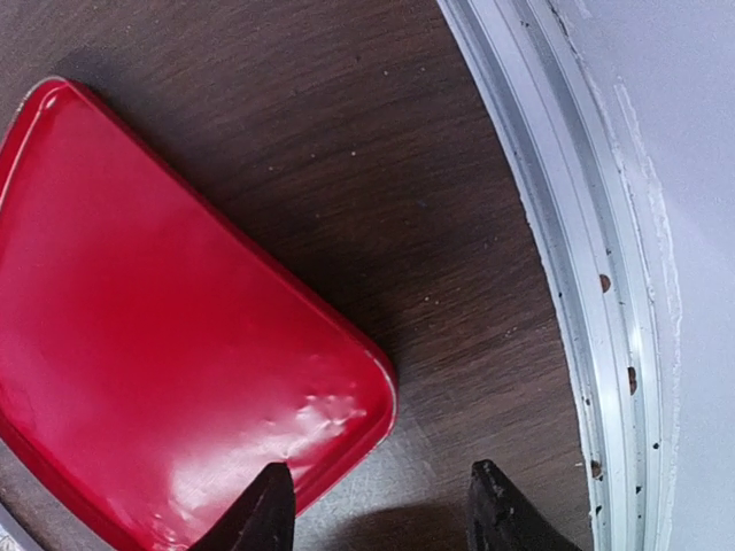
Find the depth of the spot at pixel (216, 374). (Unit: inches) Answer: Estimated at 4.9 in.
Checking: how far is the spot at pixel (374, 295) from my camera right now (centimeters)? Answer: I'd estimate 11.7 cm.
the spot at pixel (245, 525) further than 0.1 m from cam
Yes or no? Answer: No
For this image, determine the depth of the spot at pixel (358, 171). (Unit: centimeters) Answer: Looks like 11.1 cm.
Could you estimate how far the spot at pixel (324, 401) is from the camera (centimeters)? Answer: About 12.3 cm from the camera.
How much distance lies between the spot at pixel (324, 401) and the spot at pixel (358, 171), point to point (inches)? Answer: About 2.9 in apart.
